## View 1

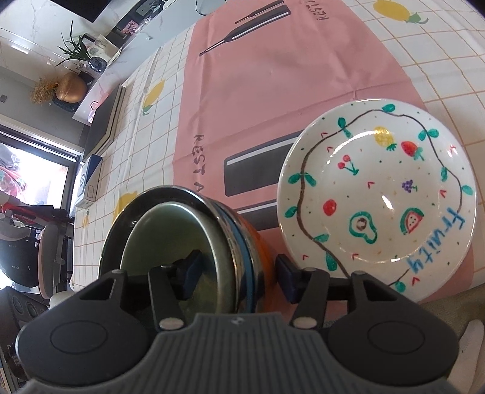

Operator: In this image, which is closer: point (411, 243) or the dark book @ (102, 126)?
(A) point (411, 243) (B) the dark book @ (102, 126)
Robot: A
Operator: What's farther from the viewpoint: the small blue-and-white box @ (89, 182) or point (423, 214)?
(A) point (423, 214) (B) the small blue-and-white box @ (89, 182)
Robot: B
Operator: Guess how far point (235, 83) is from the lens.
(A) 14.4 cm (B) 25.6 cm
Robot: B
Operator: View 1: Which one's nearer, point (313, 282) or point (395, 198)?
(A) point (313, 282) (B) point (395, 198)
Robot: A
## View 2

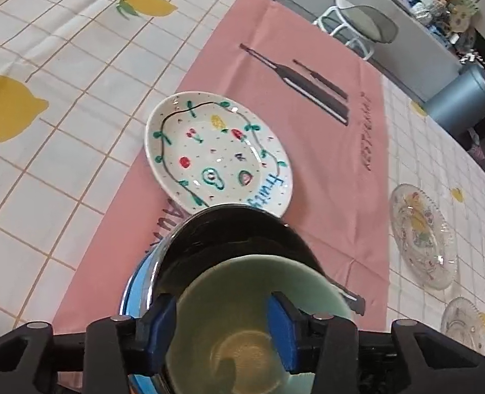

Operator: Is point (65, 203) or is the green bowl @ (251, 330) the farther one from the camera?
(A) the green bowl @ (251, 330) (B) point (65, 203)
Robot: B
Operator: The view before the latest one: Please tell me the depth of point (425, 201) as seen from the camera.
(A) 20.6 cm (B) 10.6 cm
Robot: B
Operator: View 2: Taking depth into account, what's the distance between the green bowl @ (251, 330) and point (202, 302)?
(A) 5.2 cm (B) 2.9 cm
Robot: B
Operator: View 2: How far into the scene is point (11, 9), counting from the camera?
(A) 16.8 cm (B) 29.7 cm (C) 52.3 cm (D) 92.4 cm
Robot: B
